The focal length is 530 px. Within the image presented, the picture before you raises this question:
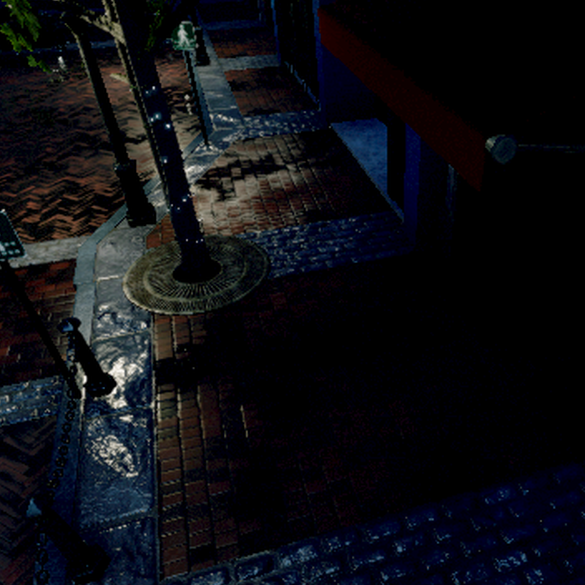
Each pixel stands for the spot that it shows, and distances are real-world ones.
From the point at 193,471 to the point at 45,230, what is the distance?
18.7 feet

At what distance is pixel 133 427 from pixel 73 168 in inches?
281

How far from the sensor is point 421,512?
158 inches

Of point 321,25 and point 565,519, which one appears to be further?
point 321,25

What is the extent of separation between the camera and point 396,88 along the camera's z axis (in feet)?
10.5

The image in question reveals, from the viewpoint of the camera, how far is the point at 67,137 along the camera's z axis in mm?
12367

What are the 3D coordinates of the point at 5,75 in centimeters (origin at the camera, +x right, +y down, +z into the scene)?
(-738, -555, 1662)

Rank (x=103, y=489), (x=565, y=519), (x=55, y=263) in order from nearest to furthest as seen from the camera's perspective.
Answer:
1. (x=565, y=519)
2. (x=103, y=489)
3. (x=55, y=263)

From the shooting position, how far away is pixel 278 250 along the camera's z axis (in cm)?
763

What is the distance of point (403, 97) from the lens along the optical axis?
3.12m

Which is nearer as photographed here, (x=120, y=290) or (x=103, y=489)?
(x=103, y=489)

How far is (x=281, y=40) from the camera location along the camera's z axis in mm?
15165

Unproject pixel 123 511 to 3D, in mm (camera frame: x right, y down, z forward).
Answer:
(-1361, 1813, 4423)

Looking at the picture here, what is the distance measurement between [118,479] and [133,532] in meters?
0.59

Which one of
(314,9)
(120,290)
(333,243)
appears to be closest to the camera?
(120,290)

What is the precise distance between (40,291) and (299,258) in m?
3.36

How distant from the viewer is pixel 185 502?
4441 mm

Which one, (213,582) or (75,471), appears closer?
(213,582)

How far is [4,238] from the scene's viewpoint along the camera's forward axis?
4.61 m

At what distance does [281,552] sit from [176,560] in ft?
2.63

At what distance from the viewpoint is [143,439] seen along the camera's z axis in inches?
199

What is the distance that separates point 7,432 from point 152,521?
2.07 meters

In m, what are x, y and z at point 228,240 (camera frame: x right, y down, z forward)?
(-0.84, -0.68, 7.96)
